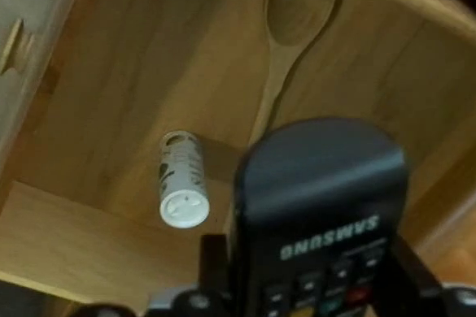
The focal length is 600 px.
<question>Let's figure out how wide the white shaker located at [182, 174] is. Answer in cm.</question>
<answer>~4.0 cm.</answer>
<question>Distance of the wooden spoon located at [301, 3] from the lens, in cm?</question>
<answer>~48.1 cm.</answer>
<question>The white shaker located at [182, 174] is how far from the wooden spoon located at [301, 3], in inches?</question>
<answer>~6.6 in.</answer>
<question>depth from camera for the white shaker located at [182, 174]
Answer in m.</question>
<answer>~0.501 m.</answer>
